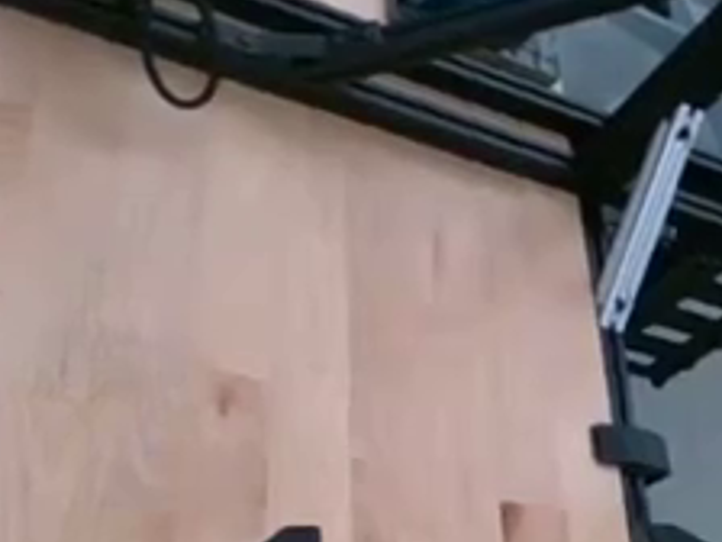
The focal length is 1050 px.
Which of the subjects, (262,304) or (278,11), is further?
(278,11)

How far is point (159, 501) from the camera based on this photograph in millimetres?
495

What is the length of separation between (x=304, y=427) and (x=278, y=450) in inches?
0.84

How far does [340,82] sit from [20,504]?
0.339 meters

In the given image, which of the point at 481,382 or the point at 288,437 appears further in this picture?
the point at 481,382

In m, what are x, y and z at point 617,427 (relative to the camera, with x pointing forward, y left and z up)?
(0.658, -0.164, -0.100)

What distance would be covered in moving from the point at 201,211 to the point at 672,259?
411mm

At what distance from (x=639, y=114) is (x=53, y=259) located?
0.401 metres

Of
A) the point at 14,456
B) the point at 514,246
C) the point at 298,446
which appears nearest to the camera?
the point at 14,456

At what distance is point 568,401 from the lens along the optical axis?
2.158 feet

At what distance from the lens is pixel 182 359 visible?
1.786ft

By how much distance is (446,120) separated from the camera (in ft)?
2.375

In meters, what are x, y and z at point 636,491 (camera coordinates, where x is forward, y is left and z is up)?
(0.644, -0.173, -0.139)

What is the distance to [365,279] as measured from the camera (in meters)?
0.634

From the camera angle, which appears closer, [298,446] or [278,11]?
[298,446]

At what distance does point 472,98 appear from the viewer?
75.5 cm

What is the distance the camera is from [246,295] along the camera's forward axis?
586mm

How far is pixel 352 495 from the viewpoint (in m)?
0.547

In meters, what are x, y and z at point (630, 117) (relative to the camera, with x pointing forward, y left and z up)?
(0.721, -0.183, 0.103)

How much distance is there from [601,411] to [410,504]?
0.557ft

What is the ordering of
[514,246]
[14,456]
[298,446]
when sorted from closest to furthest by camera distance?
[14,456] → [298,446] → [514,246]

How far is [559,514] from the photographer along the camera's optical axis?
604mm

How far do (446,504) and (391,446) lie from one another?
44 mm
